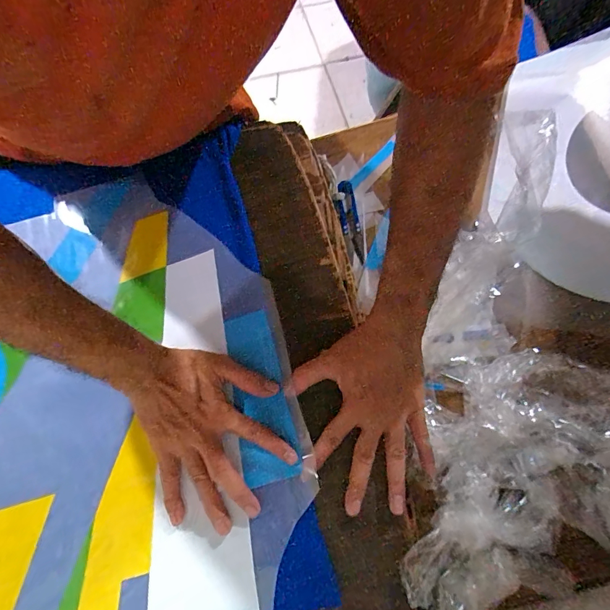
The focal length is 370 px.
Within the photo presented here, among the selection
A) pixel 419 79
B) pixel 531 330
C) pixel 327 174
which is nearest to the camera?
pixel 419 79

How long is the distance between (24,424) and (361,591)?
38.8cm

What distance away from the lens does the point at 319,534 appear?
353 millimetres

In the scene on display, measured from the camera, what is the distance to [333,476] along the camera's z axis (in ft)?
1.198

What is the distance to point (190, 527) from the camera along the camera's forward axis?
1.195 feet

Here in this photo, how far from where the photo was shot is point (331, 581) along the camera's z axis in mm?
342

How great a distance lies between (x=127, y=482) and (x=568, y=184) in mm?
607

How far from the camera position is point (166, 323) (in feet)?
1.405

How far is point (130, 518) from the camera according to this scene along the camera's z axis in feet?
1.205

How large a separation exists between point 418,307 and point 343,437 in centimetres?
14.8

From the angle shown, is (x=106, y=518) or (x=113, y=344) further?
(x=106, y=518)

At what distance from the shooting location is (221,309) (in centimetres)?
43.3

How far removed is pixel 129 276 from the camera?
444 mm

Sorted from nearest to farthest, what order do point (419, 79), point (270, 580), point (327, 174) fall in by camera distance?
1. point (419, 79)
2. point (270, 580)
3. point (327, 174)

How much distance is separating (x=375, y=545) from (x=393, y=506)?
4.0cm

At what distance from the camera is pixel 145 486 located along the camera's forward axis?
376 millimetres

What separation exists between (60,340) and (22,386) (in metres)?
0.167

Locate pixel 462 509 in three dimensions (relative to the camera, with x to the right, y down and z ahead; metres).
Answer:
(0.150, 0.195, 0.356)

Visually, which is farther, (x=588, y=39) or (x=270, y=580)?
(x=588, y=39)

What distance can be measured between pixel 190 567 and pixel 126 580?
0.198ft

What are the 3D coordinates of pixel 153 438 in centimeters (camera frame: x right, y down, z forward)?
(-14.9, 13.1, 36.7)

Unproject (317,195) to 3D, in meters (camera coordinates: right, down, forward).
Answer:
(0.017, -0.143, 0.485)

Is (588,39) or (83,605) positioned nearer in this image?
(83,605)
